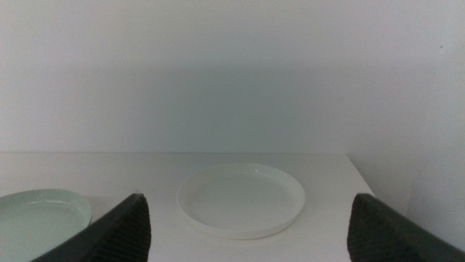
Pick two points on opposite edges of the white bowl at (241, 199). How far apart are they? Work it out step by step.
True size ≈ 18.4 cm
Edges: (177, 201), (304, 201)
Apparent size = 304 − 177 = 127 px
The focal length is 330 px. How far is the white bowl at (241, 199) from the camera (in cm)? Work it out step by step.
Distance from the camera = focal length × true size / apparent size = 330 × 18.4 / 127 = 47.8 cm
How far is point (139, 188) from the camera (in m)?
0.54
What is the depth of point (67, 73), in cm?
61.2
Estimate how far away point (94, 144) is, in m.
0.66
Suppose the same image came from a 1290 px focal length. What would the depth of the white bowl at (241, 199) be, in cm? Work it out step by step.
Distance from the camera = focal length × true size / apparent size = 1290 × 18.4 / 127 = 186.9 cm
